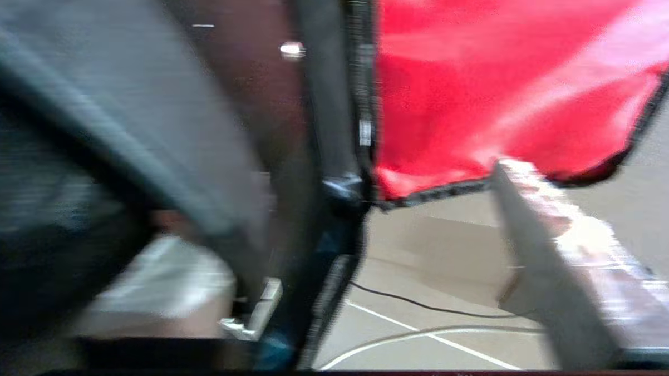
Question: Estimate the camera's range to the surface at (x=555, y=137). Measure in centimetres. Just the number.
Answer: 24.5

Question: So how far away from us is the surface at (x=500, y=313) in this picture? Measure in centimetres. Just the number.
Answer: 50.8

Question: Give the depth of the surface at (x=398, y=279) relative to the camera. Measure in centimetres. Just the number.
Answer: 57.6

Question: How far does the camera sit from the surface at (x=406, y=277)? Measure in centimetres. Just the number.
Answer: 55.9

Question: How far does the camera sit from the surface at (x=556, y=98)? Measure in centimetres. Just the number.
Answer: 22.4

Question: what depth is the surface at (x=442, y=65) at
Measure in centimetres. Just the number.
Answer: 21.2

